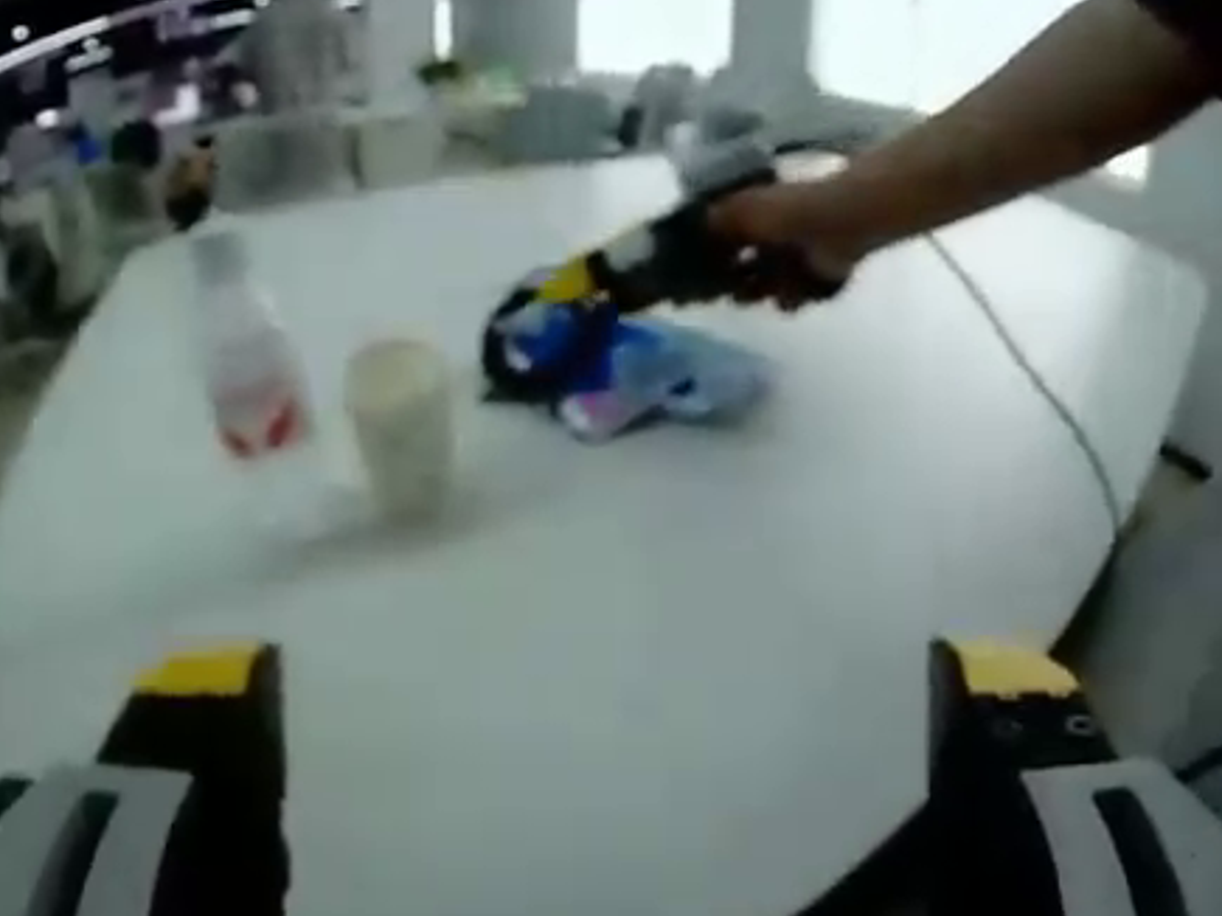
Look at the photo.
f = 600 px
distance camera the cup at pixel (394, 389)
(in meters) 0.291
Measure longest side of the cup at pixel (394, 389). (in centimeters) 10.2
